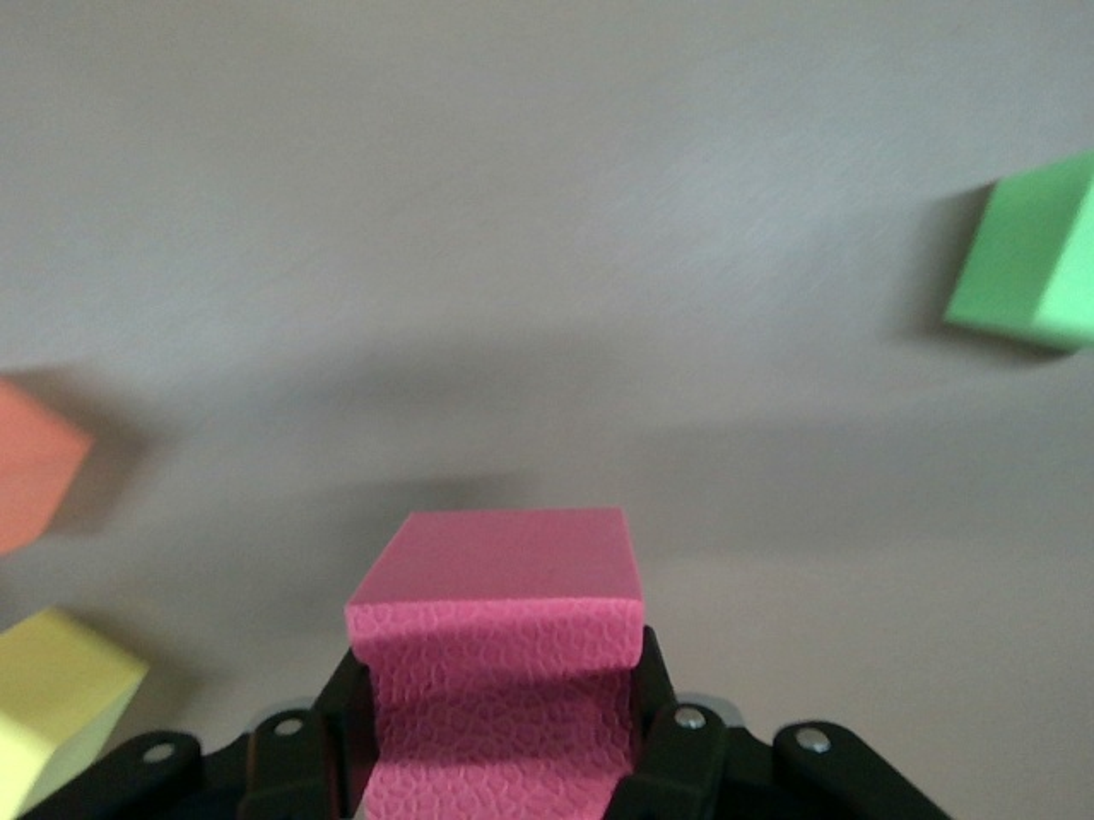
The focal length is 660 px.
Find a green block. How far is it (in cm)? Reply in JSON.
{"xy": [1028, 277], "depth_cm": 23.2}
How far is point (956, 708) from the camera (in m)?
0.310
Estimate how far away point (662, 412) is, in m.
0.294
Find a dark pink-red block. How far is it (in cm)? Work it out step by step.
Position in the image: (496, 622)
Edge pixels: (368, 664), (635, 664)
Size in pixels = 635 - 368 = 267 px
True size ≈ 5.6 cm
Distance from the camera = focal length × true size / size in pixels = 660 × 5.6 / 267 = 13.8 cm
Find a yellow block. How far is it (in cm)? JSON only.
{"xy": [70, 682], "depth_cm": 30.3}
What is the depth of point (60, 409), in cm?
31.0
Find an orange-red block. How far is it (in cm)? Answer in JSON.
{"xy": [43, 451], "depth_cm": 28.8}
